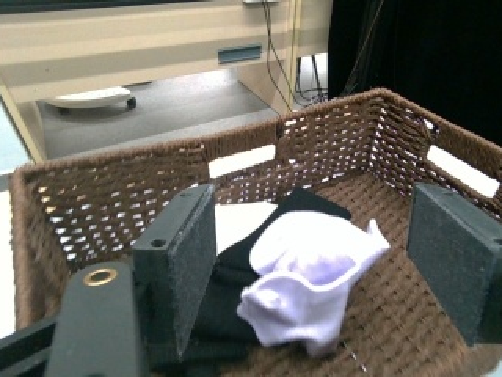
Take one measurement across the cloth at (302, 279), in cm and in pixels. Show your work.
True span ~ 12.1 cm
Opposite edges: (267, 345), (337, 217)
Span in pixels = sqrt((337 - 267)**2 + (345 - 217)**2) = 146 px
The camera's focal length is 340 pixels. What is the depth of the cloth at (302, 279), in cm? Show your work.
Depth = focal length * true span / span in pixels = 340 * 12.1 / 146 = 28.2 cm
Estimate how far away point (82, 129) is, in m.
1.714
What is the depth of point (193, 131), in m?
1.747
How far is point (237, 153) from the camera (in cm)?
35.1
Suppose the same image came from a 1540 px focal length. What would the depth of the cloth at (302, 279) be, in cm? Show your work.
Depth = focal length * true span / span in pixels = 1540 * 12.1 / 146 = 127.6 cm
